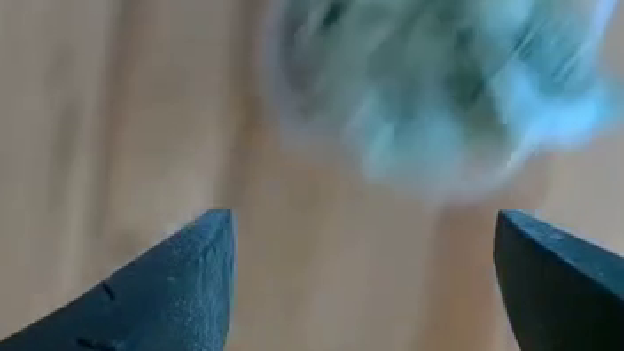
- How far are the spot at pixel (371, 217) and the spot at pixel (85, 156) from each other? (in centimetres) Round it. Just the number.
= 11
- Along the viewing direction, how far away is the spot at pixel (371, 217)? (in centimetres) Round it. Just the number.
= 23
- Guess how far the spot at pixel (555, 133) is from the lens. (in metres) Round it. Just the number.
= 0.16
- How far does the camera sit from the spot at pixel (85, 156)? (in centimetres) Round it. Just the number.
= 21
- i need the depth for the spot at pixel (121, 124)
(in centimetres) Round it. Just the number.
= 21
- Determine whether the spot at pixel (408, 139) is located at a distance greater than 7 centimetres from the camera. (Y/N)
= Y
